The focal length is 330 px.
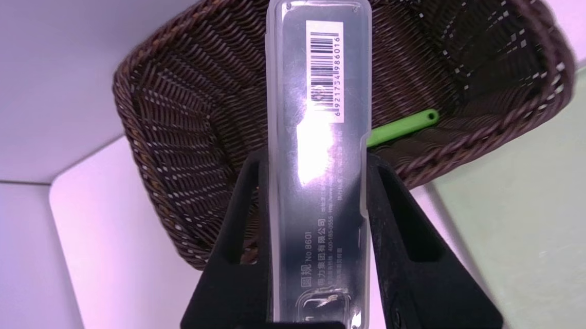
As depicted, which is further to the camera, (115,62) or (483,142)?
(115,62)

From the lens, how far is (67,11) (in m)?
0.23

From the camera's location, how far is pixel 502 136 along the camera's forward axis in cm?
20.4

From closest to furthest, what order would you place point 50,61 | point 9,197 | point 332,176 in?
point 332,176
point 50,61
point 9,197

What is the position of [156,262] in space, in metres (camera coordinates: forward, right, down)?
(0.375, -0.157, 0.112)

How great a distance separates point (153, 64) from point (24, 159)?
21.5 centimetres

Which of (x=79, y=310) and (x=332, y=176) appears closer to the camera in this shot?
(x=332, y=176)

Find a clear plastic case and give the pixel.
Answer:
(318, 157)

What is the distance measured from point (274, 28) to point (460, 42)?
0.20m

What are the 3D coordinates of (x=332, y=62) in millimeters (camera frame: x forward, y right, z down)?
(146, 17, -44)

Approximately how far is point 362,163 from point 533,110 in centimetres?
13.0

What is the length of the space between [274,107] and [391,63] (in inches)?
8.34

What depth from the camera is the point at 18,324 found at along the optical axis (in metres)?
0.34

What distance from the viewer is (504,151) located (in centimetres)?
28.9

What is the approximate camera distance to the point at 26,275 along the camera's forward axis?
36.3cm

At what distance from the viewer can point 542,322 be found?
0.26 m

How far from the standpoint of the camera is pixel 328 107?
0.482ft

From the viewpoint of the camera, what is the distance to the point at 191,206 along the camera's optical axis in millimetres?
278
